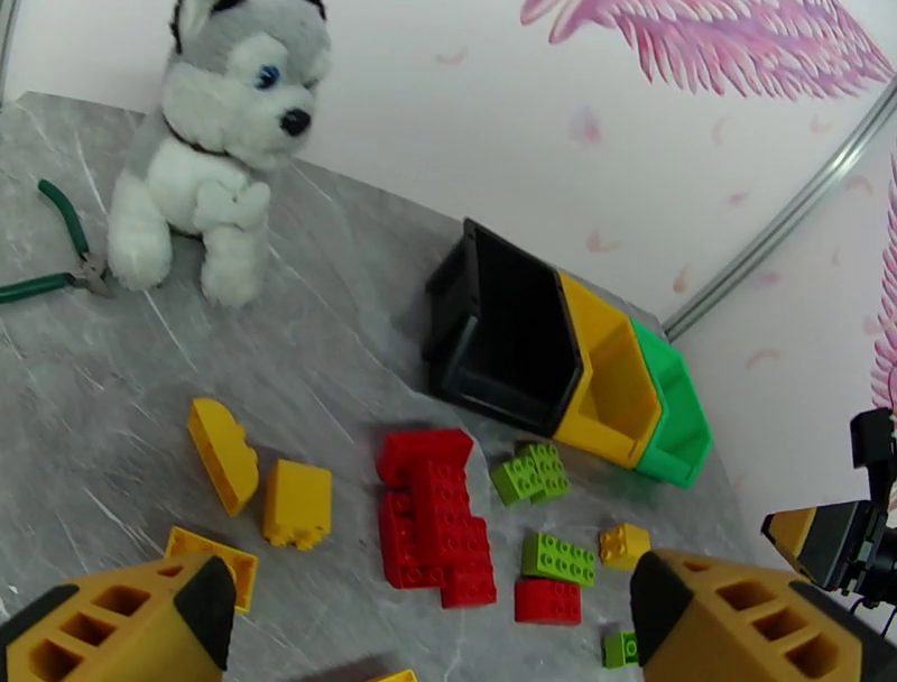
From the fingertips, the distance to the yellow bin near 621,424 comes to 42.6cm.
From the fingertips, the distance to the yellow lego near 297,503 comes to 17.0cm.
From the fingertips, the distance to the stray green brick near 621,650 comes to 31.7cm.
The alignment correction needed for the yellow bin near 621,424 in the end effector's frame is 19.7cm to the right and 19.9cm down.
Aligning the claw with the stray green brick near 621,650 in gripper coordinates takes 14.8cm to the right and 26.4cm down.
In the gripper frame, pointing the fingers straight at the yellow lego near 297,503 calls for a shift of 7.6cm to the left and 9.8cm down.
